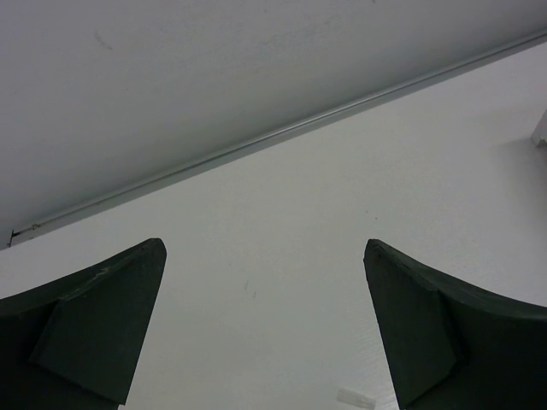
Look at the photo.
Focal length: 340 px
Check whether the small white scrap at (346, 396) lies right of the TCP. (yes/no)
yes
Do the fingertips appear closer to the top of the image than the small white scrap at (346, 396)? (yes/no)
yes
